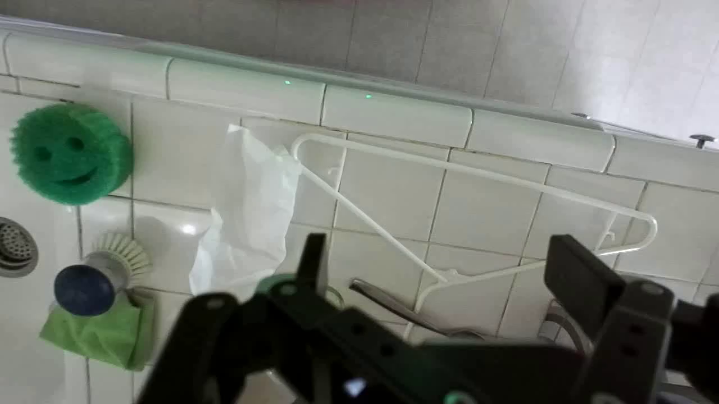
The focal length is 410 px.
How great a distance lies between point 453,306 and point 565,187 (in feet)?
0.61

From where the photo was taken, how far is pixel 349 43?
4.094 ft

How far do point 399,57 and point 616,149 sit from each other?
926mm

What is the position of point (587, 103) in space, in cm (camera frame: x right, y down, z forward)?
(73.1, -32.2, 133.4)

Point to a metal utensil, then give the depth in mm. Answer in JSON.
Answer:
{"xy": [393, 305], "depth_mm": 488}

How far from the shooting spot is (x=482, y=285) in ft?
1.60

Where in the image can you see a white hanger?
(489,175)

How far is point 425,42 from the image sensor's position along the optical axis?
124.9 centimetres

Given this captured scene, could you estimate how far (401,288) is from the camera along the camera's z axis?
1.602ft

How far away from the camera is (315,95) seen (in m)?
0.41

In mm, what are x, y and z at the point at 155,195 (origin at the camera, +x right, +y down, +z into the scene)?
(-224, -8, 450)

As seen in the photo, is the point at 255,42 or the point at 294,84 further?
the point at 255,42

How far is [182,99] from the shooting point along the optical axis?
416 millimetres

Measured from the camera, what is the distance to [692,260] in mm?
483

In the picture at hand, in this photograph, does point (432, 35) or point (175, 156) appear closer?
point (175, 156)

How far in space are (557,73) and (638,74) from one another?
0.854 feet

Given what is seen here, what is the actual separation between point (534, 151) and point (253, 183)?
297 mm

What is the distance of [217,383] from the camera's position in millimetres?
88

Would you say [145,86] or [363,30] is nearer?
[145,86]
